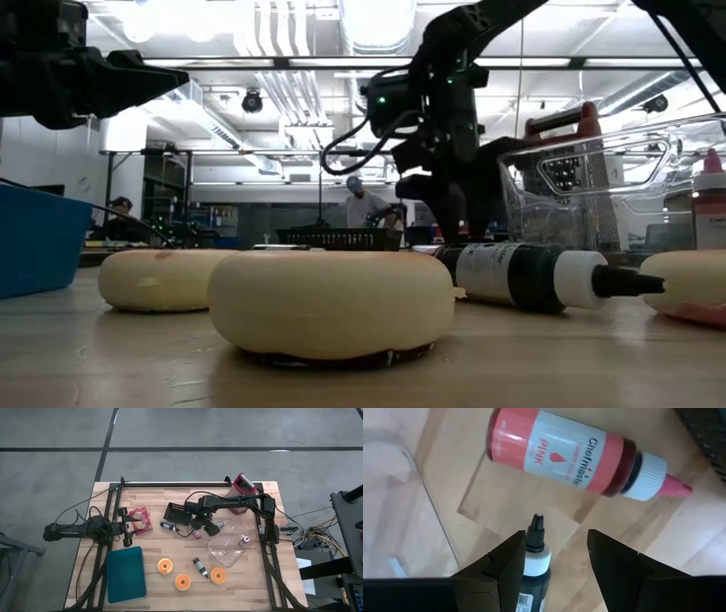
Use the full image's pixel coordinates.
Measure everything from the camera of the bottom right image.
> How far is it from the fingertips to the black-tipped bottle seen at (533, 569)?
approx. 3.2 cm
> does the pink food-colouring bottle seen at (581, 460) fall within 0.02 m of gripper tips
no
